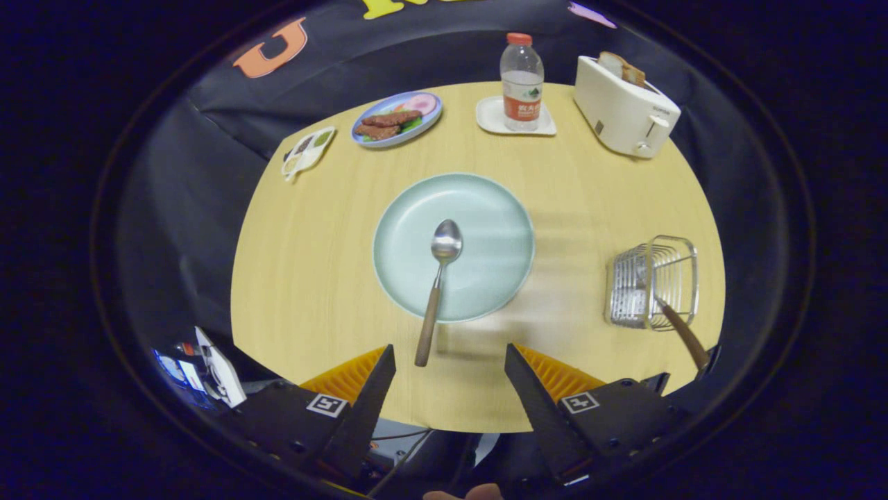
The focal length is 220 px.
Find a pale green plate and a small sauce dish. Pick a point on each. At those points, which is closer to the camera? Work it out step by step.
Pale green plate: pixel (485, 208), depth ≈ 28.2 cm
Small sauce dish: pixel (308, 151), depth ≈ 41.5 cm
Comparison: 28.2 < 41.5
Closer to the camera: pale green plate
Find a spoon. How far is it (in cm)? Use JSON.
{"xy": [439, 281], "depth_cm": 25.2}
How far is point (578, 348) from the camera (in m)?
0.210
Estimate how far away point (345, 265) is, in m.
0.311
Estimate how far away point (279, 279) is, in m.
0.337
